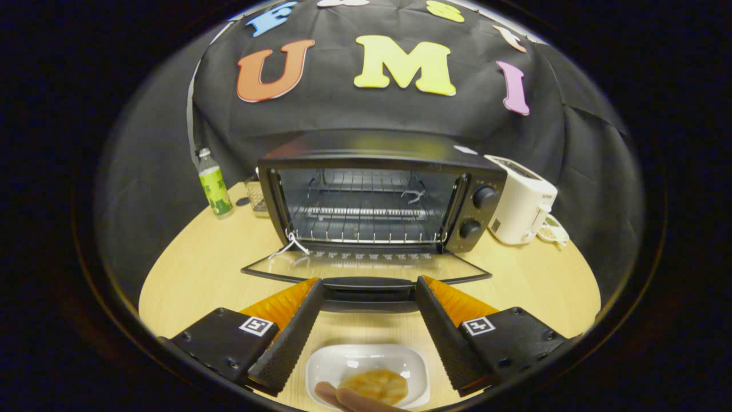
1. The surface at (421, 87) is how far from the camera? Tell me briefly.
The depth is 45.2 centimetres.
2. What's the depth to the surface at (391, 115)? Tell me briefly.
The depth is 50.2 centimetres.
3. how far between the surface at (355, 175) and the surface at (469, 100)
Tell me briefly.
About 51.3 centimetres apart.
